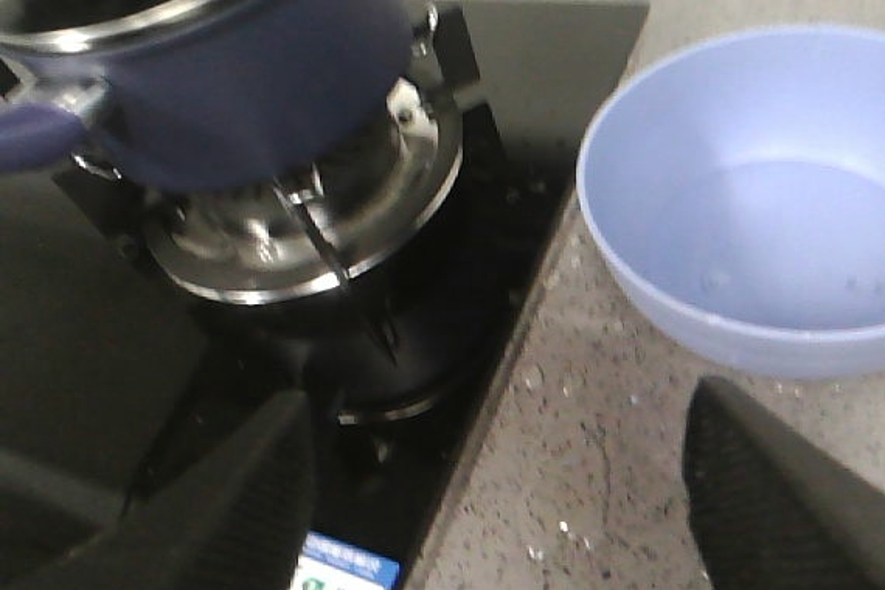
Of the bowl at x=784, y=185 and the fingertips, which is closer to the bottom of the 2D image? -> the fingertips
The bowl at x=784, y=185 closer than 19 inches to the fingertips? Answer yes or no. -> yes
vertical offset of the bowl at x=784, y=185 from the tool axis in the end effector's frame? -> down by 1.0 inches
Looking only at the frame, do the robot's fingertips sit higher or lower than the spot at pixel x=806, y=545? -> higher
